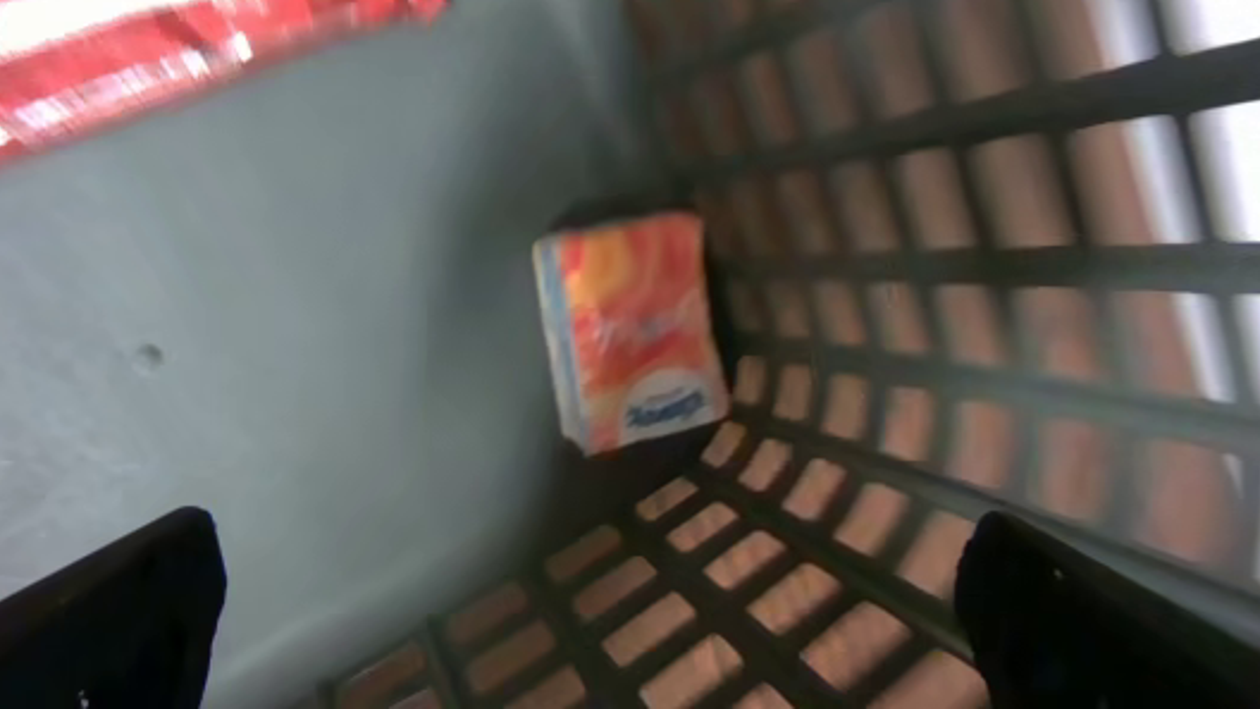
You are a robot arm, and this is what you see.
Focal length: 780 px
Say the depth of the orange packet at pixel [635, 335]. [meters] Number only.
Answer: 0.26
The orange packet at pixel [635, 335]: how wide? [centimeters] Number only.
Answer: 6
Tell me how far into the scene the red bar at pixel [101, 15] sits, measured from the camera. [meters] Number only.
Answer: 0.21
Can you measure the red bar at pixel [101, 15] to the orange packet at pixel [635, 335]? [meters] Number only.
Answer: 0.18
